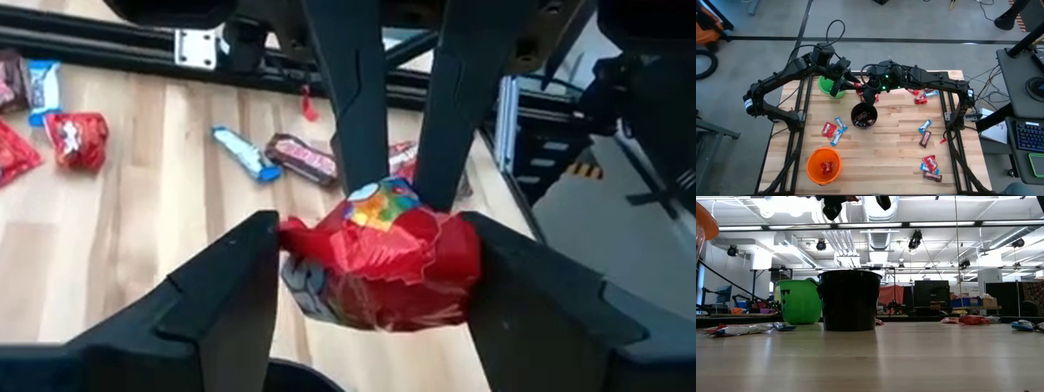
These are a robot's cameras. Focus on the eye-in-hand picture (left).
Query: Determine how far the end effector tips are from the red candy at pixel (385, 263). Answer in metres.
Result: 0.014
